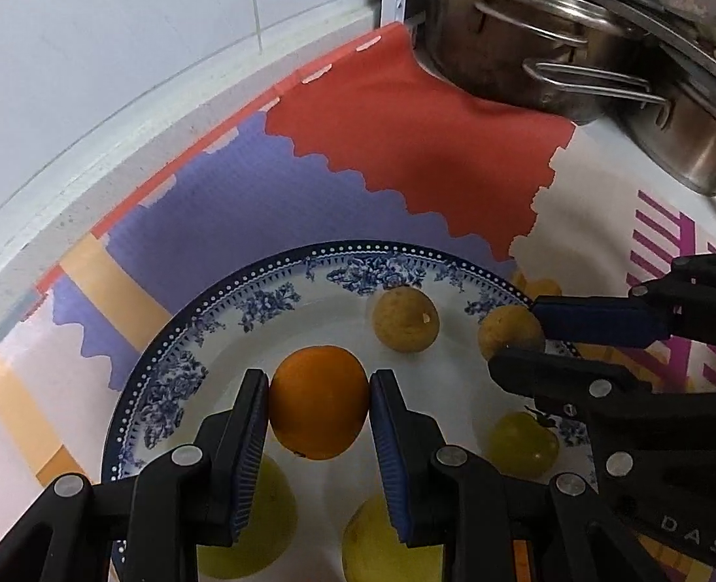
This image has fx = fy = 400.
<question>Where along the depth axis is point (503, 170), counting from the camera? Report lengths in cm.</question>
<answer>approx. 24.7 cm</answer>
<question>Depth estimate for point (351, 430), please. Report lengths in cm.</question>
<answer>approx. 10.8 cm</answer>
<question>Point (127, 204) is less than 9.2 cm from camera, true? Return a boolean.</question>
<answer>false</answer>
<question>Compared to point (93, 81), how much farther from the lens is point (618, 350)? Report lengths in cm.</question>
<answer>approx. 3.2 cm</answer>
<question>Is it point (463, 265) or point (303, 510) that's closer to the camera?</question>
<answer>point (303, 510)</answer>
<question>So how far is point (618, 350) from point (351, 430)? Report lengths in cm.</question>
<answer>approx. 16.3 cm</answer>
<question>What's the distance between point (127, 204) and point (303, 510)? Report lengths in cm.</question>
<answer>approx. 18.4 cm</answer>
